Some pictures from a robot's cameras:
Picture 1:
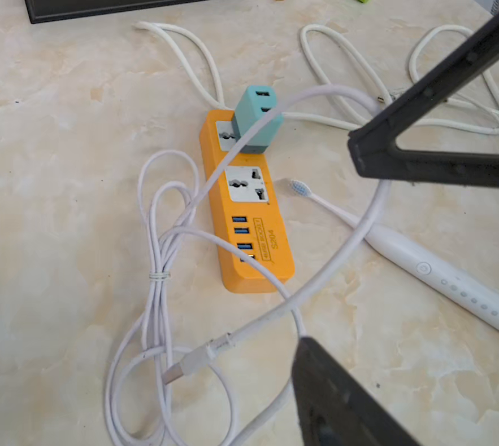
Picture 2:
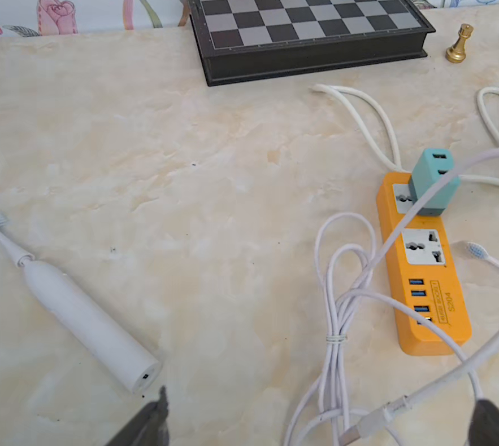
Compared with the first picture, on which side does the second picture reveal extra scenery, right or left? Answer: Left.
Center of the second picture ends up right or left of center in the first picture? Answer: Left.
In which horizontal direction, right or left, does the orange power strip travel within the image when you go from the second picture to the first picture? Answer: Left.
